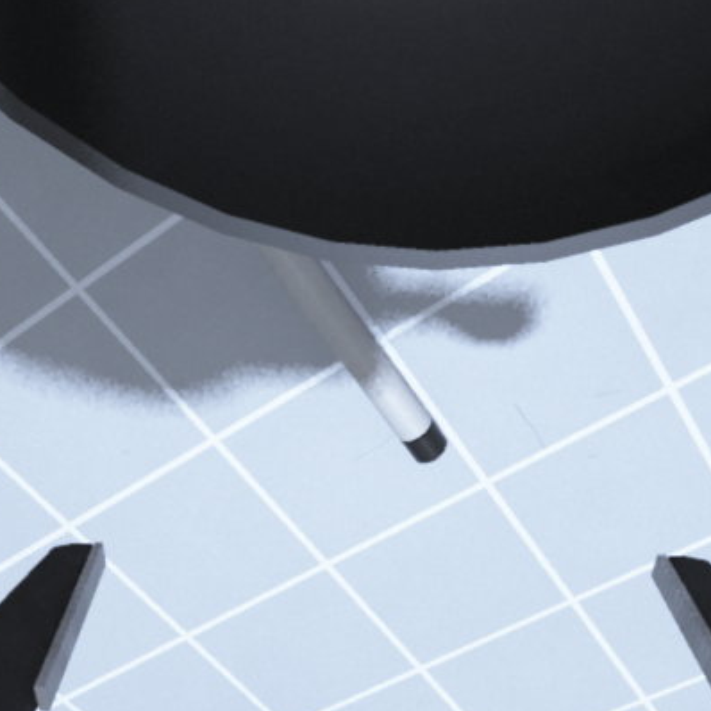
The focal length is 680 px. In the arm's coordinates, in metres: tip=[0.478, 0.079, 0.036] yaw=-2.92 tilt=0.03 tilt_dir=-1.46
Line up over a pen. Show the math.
Pen: pixel (356, 351)
Going straight down, the gripper lands at: (361, 380)
Gap right in the image ~ -0.002 m
Gap up in the image ~ 0.009 m
Image right, in the arm's axes = (cos(yaw), sin(yaw)) = (cos(-2.92), sin(-2.92)) = (-0.976, -0.220)
Image up, in the arm's axes = (-sin(yaw), cos(yaw)) = (0.220, -0.976)
Move = gap right * image right + gap up * image up = -0.002 * (-0.976, -0.220) + 0.009 * (0.220, -0.976) = (0.004, -0.008) m
Target = tip + move = (0.478, 0.079) + (0.004, -0.008) = (0.482, 0.071) m
Distance to move = sqrt(0.004**2 + (-0.008)**2) = 0.009 m
Lined up before moving (within 0.02 m)? 0.009 < 0.02, so yes
